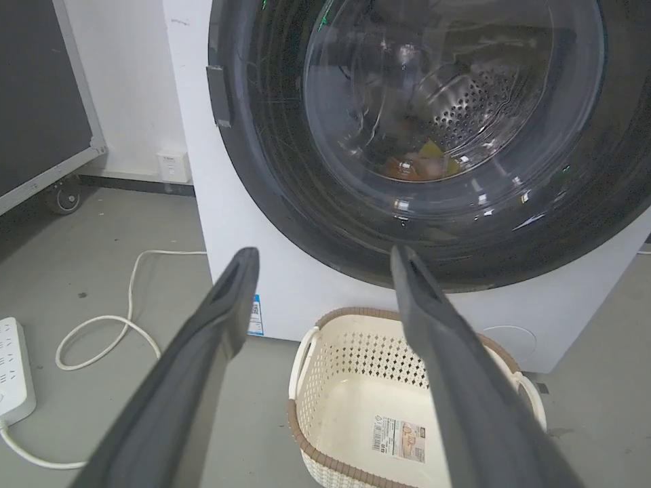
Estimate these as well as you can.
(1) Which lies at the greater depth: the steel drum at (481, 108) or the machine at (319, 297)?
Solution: The machine.
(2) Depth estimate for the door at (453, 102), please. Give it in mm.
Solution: 381 mm.
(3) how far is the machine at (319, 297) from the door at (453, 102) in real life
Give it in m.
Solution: 0.347 m.
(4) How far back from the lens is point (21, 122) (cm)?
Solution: 78.9 cm.
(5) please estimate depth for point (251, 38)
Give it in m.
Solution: 0.326 m.
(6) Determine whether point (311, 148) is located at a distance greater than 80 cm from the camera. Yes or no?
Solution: No.
